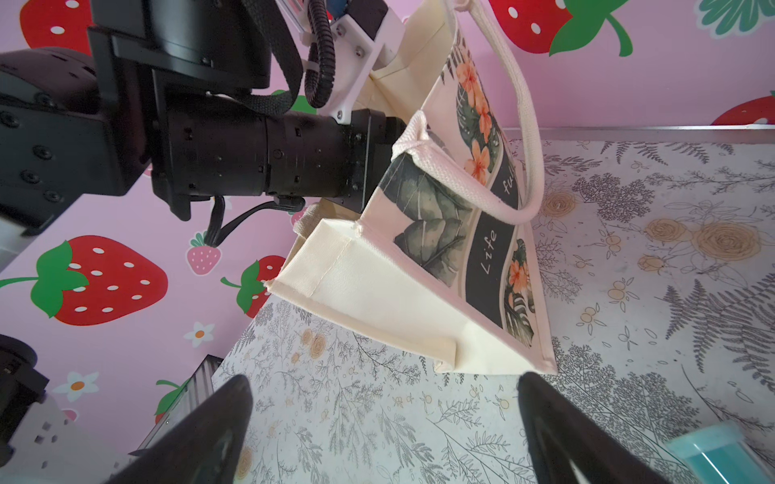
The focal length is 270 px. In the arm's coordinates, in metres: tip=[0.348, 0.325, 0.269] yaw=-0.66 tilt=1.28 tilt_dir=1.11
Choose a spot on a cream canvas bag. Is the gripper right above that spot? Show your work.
Cream canvas bag: pixel (421, 274)
Where the gripper would land: (531, 468)
Offset right in the image ≈ 0.000 m
Offset up in the image ≈ 0.071 m
Image right, in the arm's axes = (cos(yaw), sin(yaw)) = (cos(-0.66), sin(-0.66)) = (0.790, -0.613)
Image up, in the arm's axes = (-sin(yaw), cos(yaw)) = (0.613, 0.790)
Move = offset right · image right + offset up · image up = 0.000 · (0.790, -0.613) + 0.071 · (0.613, 0.790) = (0.044, 0.056) m
New position = tip + move = (0.348, 0.325) + (0.044, 0.056) = (0.392, 0.381) m
Distance to move = √(0.044² + 0.056²) = 0.071 m
Lined up (within 0.02 m)? 0.071 ≥ 0.02, so no
